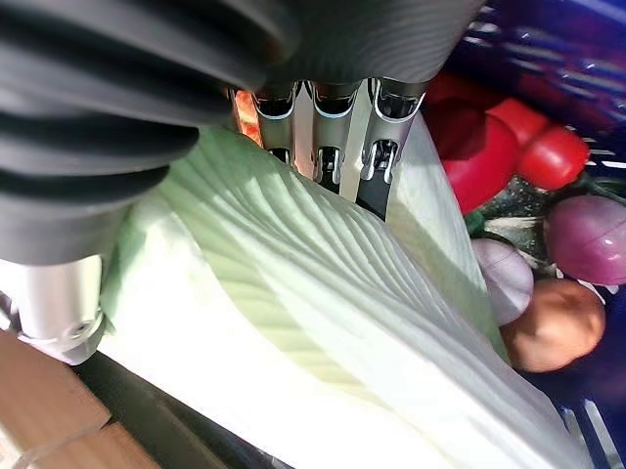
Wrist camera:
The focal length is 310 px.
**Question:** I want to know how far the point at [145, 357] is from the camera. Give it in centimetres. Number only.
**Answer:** 9.4

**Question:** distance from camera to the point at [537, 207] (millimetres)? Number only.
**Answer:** 272

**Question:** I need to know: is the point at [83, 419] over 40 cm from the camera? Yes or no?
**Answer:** no

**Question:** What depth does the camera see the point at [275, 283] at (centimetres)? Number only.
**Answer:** 8.9

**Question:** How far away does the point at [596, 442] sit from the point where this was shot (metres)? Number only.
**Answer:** 0.207

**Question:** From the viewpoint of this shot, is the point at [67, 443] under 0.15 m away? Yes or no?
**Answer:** no

